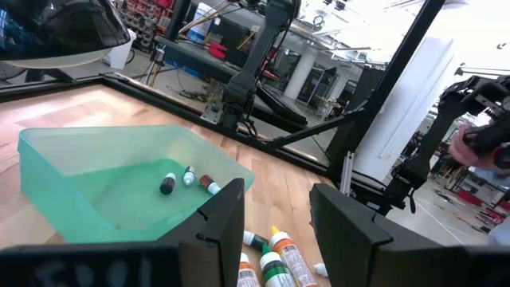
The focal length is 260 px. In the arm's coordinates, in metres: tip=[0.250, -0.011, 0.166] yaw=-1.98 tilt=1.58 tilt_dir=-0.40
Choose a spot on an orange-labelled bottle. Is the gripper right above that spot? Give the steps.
Orange-labelled bottle: at (284, 246)
Going straight down, the gripper lands: below the image
Offset right in the image: about 0.095 m
Offset up in the image: about 0.174 m
Image right, in the arm's axes = (cos(yaw), sin(yaw)) = (cos(-1.98), sin(-1.98)) = (-0.398, -0.917)
Image up, in the arm's axes = (-sin(yaw), cos(yaw)) = (0.917, -0.398)
Move = offset right * image right + offset up * image up = 0.095 * (-0.398, -0.917) + 0.174 * (0.917, -0.398) = (0.122, -0.156) m
Target = tip + move = (0.250, -0.011) + (0.122, -0.156) = (0.372, -0.167) m
Distance to move = sqrt(0.122^2 + (-0.156)^2) = 0.198 m
Lined up (within 0.02 m)? 0.198 >= 0.02, so no
